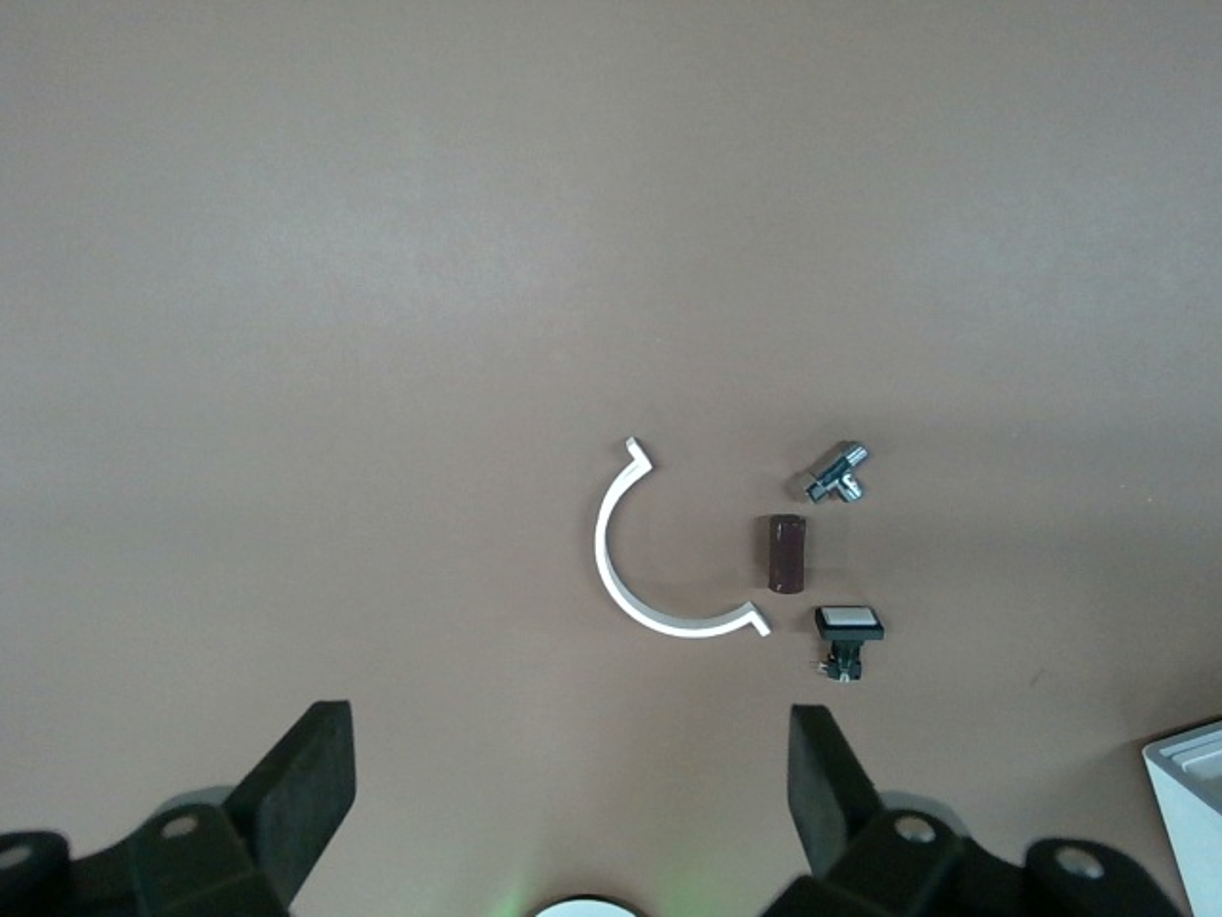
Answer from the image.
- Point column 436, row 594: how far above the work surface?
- 0.0 centimetres
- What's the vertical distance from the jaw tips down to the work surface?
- 46.1 centimetres
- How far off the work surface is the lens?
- 60.9 centimetres
